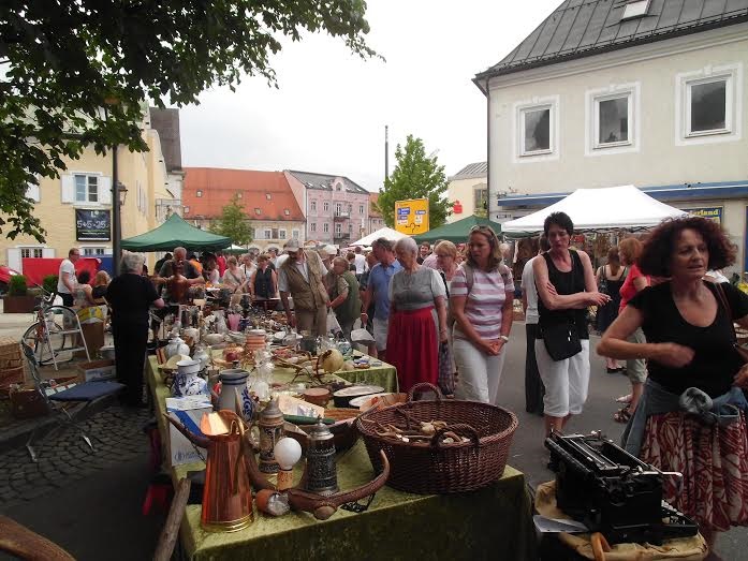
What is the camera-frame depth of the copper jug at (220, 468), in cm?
173.9
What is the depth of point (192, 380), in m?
2.924
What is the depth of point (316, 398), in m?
2.892
